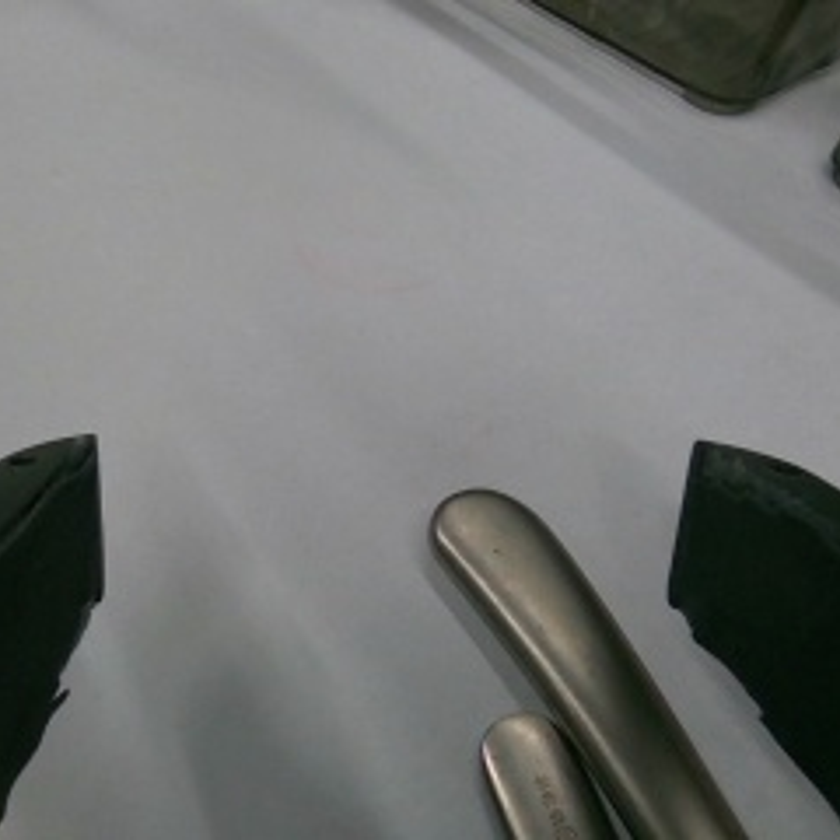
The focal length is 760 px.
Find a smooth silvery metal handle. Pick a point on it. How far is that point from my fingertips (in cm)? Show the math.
Where the fingertips would meet: pixel (371, 464), depth ≈ 11.2 cm
Smooth silvery metal handle: pixel (509, 565), depth ≈ 11.9 cm
Forward = object depth − fingertip depth = 11.9 − 11.2 = 0.7 cm
Right of the fingertips ≈ 2.2 cm
Down from the fingertips ≈ 1.6 cm
Total distance = √(forward² + right² + down²) = √(0.7² + 2.2² + 1.6²) = 2.8 cm
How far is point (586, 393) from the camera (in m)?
0.141
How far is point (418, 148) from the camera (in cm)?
18.6
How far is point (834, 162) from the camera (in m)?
0.171
